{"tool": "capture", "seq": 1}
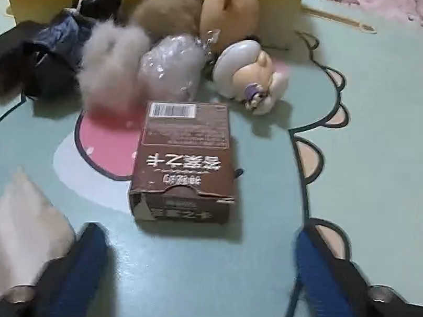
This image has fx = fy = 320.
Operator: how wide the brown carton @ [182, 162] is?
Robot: 0.040 m
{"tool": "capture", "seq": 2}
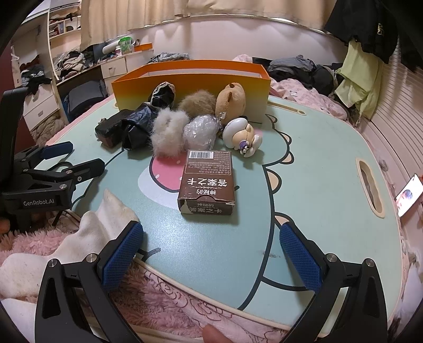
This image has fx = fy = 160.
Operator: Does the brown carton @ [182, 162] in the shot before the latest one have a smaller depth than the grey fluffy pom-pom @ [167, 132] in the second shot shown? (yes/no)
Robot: yes
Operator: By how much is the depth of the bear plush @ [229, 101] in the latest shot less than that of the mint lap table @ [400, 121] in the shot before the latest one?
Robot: 0.030 m
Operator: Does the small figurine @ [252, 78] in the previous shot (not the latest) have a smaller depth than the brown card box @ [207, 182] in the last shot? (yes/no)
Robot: no
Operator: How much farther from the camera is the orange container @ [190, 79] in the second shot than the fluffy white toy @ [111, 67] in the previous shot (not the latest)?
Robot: 0.027 m
